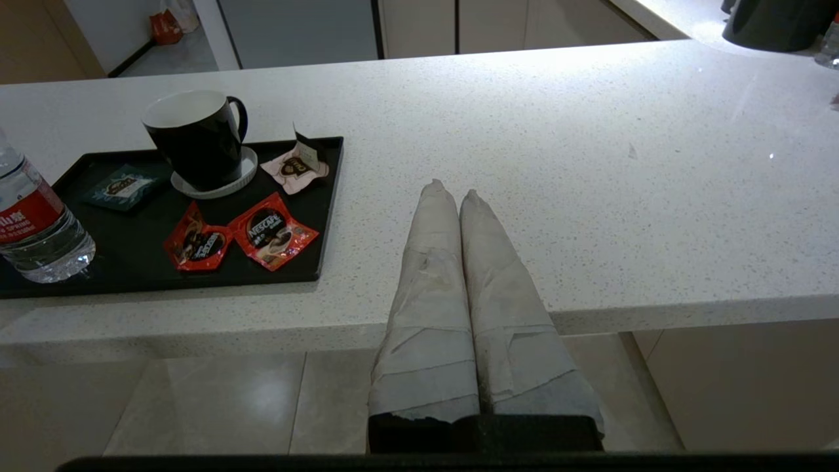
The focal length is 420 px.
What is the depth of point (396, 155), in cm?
51.6
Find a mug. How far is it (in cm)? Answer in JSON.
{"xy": [196, 135], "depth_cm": 43.6}
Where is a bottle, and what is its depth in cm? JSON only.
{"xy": [48, 248], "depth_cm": 37.7}
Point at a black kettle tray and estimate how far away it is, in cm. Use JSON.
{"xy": [132, 267], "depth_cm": 40.1}
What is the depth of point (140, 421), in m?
1.151
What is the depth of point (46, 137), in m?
0.588
